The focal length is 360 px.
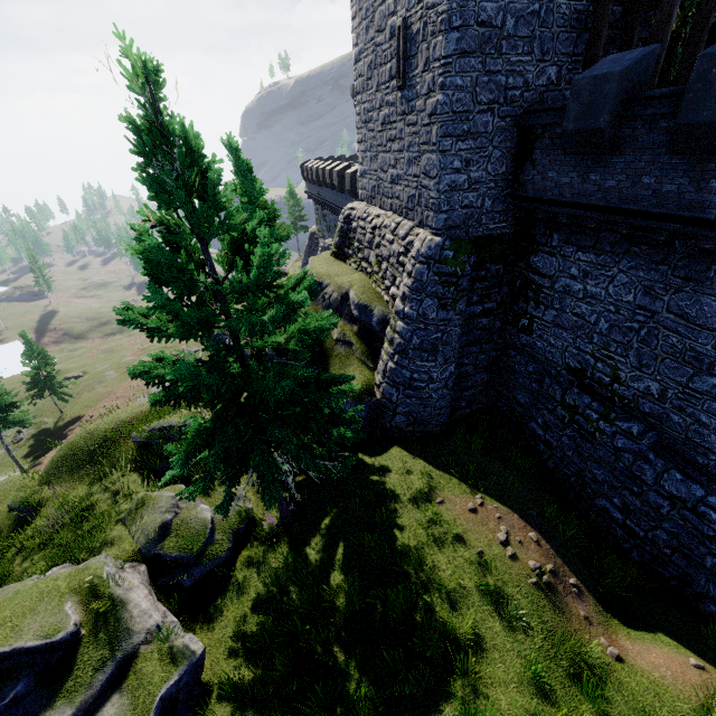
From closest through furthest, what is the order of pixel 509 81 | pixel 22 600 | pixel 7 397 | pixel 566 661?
pixel 566 661
pixel 22 600
pixel 509 81
pixel 7 397

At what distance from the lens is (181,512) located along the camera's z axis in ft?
39.0

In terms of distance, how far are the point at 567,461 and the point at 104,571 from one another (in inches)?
592

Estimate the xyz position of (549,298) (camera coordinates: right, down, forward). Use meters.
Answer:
(7.13, -2.22, 13.30)

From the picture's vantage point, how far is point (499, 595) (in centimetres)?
934

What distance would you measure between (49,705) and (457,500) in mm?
11050

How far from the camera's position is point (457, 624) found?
890cm

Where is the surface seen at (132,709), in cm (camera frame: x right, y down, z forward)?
(-479, 747, 761)

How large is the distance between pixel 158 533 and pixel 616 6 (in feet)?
72.2

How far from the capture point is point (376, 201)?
18.5m

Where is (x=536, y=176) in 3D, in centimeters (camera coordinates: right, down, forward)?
(600, -611, 1203)

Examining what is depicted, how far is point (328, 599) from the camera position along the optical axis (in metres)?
9.58

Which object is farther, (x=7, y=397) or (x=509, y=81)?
(x=7, y=397)

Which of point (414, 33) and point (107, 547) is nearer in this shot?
point (107, 547)

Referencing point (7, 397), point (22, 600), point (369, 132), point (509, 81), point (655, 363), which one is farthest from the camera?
point (7, 397)

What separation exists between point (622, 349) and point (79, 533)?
18698 mm

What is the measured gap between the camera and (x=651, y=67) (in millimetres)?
8938

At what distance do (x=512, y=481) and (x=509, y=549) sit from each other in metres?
2.98

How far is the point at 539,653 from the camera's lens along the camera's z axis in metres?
8.24

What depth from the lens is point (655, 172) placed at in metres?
8.91

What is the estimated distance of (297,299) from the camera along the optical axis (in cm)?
724

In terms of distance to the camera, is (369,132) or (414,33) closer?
(414,33)

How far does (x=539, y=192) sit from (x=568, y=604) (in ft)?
40.5
